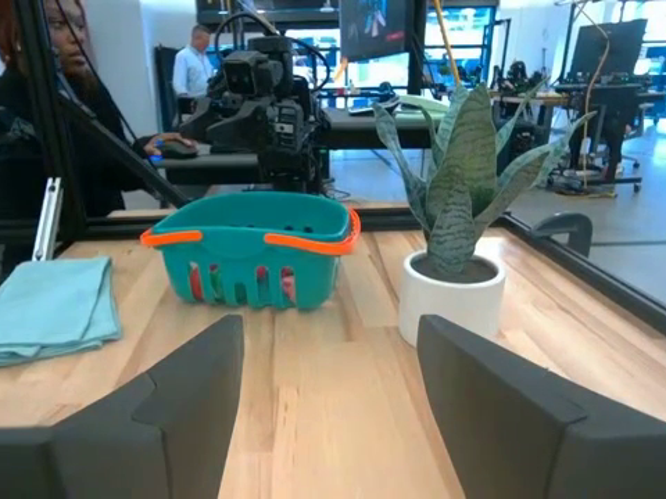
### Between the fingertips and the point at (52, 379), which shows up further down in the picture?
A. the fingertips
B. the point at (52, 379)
B. the point at (52, 379)

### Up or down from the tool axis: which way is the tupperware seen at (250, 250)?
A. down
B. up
A. down

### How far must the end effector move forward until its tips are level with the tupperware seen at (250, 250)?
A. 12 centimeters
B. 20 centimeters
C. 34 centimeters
C. 34 centimeters

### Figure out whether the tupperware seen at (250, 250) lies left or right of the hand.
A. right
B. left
B. left

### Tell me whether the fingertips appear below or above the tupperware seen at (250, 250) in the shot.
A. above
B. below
B. below

